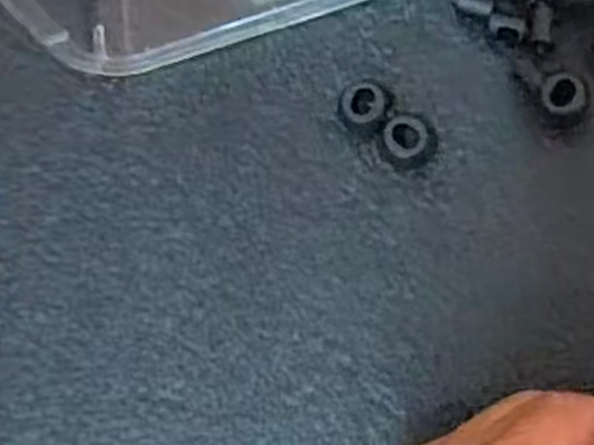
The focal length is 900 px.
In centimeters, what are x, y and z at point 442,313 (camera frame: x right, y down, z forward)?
(4.6, 2.9, 27.8)

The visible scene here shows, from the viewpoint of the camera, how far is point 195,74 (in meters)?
0.314

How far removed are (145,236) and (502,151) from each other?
121 mm

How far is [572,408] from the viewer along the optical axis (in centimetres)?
22.1

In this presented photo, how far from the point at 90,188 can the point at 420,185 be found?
0.364 feet

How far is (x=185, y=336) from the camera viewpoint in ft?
0.967

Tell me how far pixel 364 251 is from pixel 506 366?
58mm

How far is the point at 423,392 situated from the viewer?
27.4 cm

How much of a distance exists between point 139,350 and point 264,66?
0.337ft

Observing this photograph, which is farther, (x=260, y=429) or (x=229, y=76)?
(x=229, y=76)

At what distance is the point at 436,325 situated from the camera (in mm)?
277

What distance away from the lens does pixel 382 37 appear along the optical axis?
30.2 cm

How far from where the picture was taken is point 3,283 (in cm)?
30.9

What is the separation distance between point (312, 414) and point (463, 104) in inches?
4.34

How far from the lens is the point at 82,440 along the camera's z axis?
29.4 centimetres

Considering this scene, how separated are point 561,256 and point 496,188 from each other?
0.099ft

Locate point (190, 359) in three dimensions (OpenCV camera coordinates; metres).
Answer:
(-0.033, 0.043, 0.292)

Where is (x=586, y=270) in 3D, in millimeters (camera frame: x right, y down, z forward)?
(90, 15, 271)

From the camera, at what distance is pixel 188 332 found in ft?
0.968

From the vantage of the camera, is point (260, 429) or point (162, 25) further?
point (162, 25)

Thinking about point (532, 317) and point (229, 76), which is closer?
point (532, 317)
